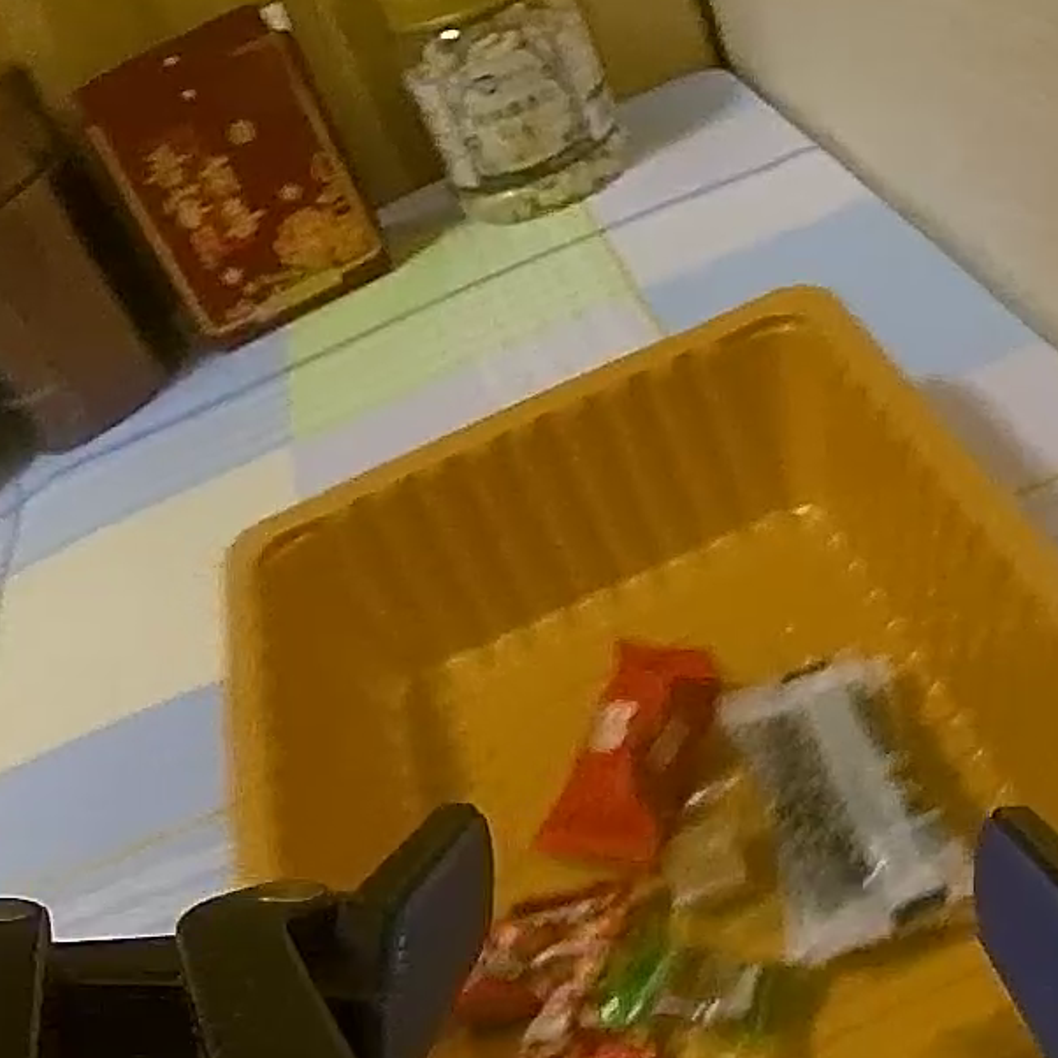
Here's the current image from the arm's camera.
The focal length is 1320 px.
Would the red packet at <633, 774> turn out too wide for fingers spreading to 2 cm? Write 1 for yes and 0 for no.
=> 1
answer left or right: which way must the orange plastic tray at <740, 487> move to be horizontally centred in the image?
=> Left
Moving the red packet at <633, 774> toward the orange plastic tray at <740, 487>: up or down, as seen in the picture?
=> Up
